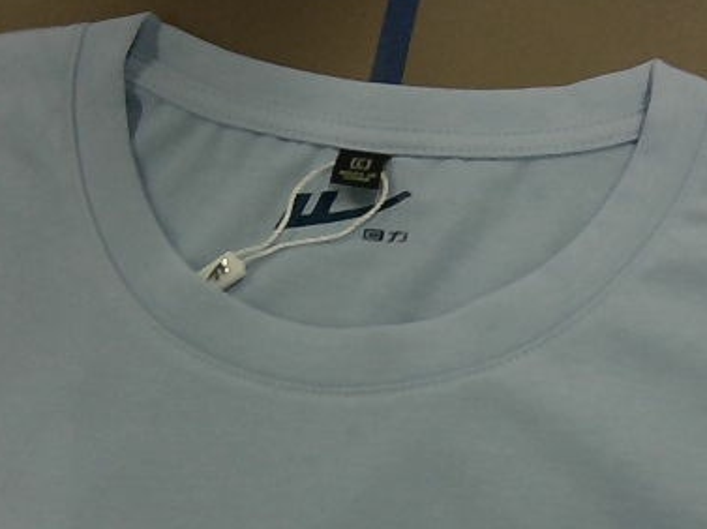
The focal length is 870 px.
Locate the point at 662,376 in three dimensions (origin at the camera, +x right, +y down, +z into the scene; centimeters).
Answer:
(8.0, 2.9, 21.8)

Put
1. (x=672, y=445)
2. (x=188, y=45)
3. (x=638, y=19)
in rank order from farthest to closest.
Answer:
(x=188, y=45)
(x=638, y=19)
(x=672, y=445)

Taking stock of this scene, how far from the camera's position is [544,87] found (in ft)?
0.858

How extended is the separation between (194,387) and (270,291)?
0.034 metres

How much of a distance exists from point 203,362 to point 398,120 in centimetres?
9.2

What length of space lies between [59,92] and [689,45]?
0.647 feet

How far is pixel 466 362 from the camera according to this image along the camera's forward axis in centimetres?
22.8

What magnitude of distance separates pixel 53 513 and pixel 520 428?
12.2 centimetres

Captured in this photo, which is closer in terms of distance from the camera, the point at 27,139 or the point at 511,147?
the point at 511,147

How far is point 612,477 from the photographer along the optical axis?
0.685ft

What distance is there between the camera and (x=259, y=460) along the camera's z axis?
22.5cm

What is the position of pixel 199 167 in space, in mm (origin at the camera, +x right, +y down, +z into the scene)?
(-46, -29, 267)

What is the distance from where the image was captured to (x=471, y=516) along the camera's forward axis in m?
0.210

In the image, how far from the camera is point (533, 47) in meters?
0.268

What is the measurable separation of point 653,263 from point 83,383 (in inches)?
6.26

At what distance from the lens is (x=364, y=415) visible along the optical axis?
0.742ft

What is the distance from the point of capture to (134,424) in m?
0.235

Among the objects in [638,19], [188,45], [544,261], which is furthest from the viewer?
[188,45]

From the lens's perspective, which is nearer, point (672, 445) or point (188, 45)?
point (672, 445)

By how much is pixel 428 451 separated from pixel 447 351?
0.090 feet

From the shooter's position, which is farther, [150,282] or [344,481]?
[150,282]

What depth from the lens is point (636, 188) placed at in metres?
0.241

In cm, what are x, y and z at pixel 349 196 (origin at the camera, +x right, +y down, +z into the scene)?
(-0.1, -2.0, 25.6)
